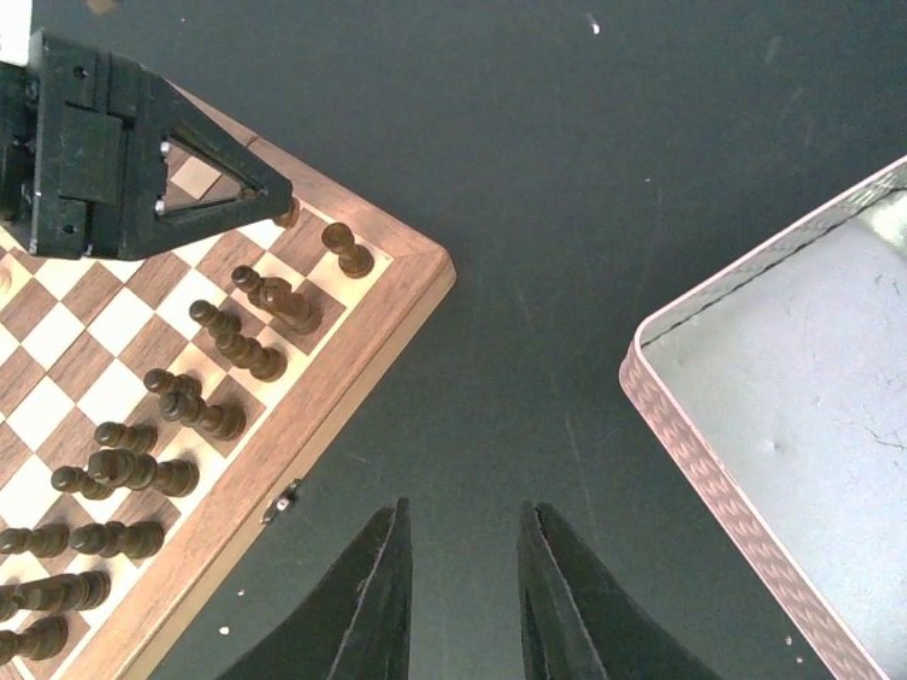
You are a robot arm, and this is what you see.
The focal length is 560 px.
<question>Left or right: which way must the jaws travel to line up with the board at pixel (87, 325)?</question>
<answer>left</answer>
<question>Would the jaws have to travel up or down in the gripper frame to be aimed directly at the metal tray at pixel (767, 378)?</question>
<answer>down</answer>
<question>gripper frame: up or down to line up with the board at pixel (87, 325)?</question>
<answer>down</answer>
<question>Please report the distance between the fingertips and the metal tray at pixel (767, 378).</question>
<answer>208 mm</answer>
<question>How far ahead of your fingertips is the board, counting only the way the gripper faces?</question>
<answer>198 mm</answer>
